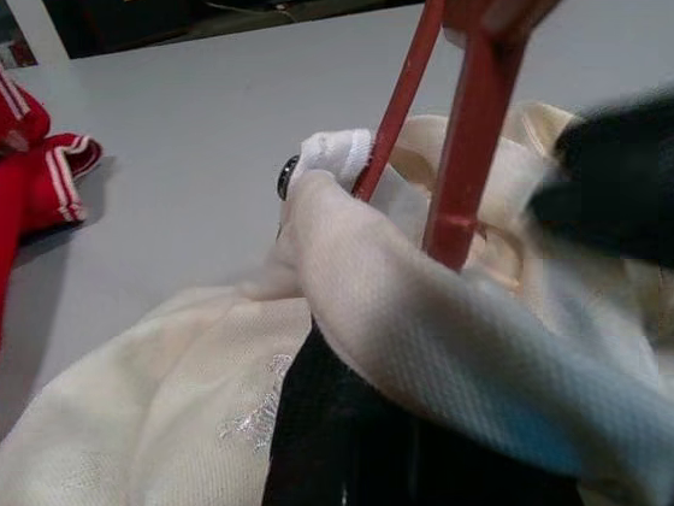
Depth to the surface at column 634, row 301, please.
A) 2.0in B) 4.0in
B

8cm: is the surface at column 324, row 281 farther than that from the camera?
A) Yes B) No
B

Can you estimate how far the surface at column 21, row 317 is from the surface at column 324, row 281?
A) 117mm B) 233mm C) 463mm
B

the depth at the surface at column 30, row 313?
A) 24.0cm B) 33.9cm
A

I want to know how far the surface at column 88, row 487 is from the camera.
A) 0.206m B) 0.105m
B

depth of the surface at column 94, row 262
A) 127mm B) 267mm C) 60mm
B

